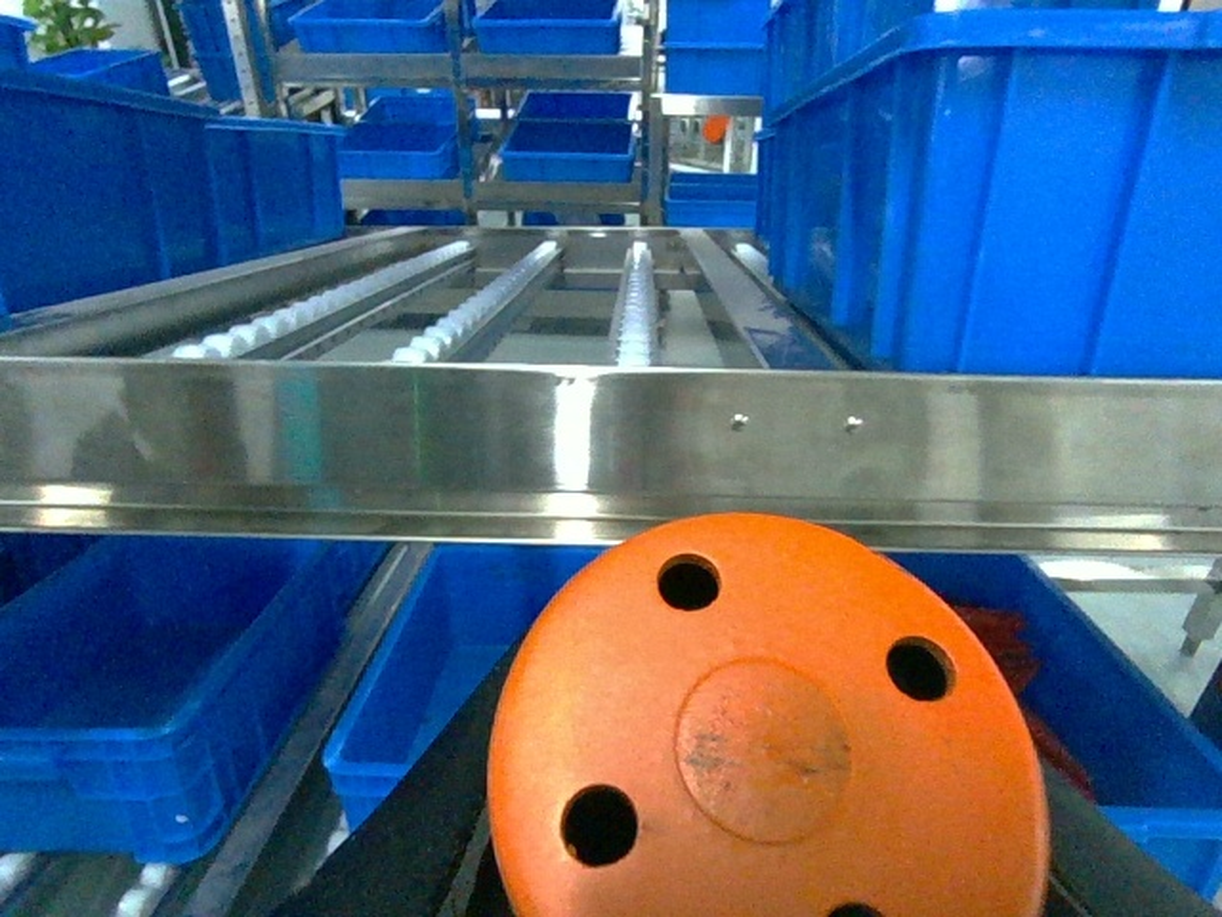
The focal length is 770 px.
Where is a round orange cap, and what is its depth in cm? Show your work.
Pixel: (764, 734)
Opposite edges: (497, 715), (1020, 715)
Size in the image = 1020 - 497 = 523 px
True size ≈ 4.6 cm
Distance from the camera = focal length × true size / size in the image = 770 × 4.6 / 523 = 6.8 cm
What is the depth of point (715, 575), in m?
0.070
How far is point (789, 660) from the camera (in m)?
0.067
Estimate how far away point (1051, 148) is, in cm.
34.1
